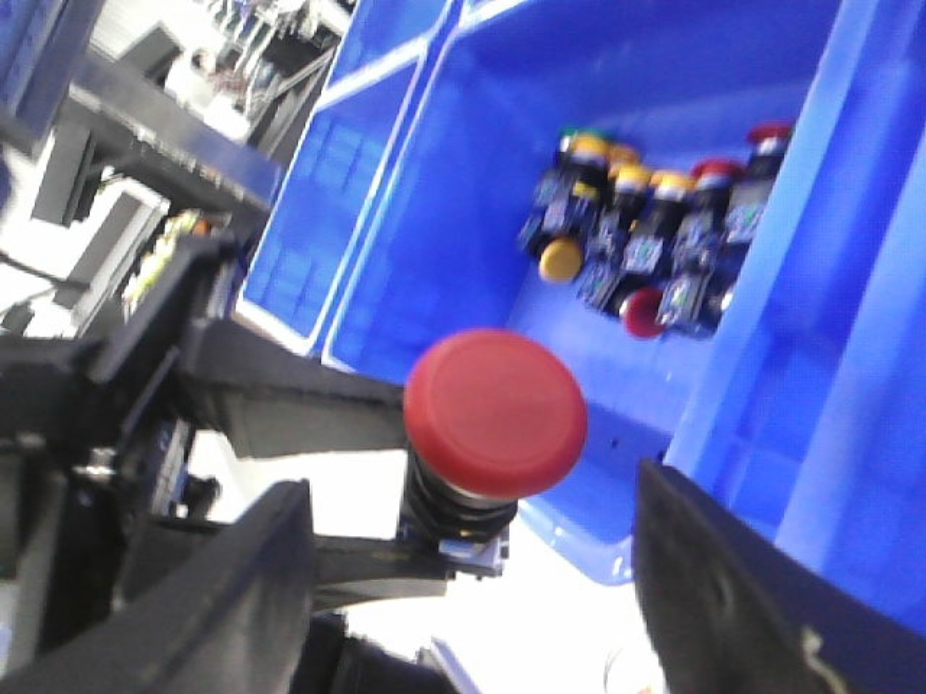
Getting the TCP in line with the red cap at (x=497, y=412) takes 0.5 centimeters to the right and 0.5 centimeters up.
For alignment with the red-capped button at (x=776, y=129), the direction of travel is right.
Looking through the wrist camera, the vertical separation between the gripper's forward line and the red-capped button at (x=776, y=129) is 3.2 centimeters up.
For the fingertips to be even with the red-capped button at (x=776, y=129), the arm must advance 36.0 centimeters.
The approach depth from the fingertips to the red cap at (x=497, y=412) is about 3.1 centimeters.
